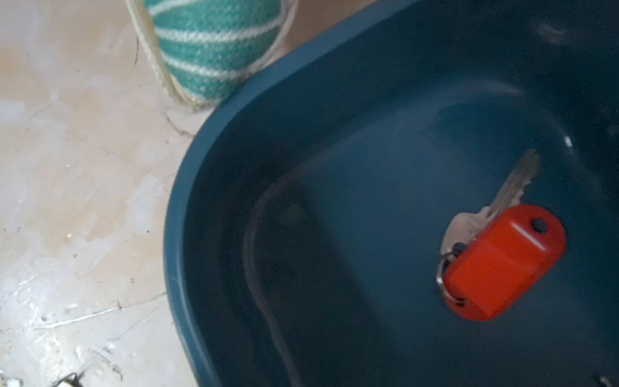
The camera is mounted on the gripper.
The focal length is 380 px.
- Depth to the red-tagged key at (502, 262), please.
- 6.3 inches
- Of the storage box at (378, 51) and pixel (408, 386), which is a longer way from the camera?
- Pixel (408, 386)
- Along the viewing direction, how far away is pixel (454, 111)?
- 6.9 inches
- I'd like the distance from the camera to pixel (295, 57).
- 4.2 inches
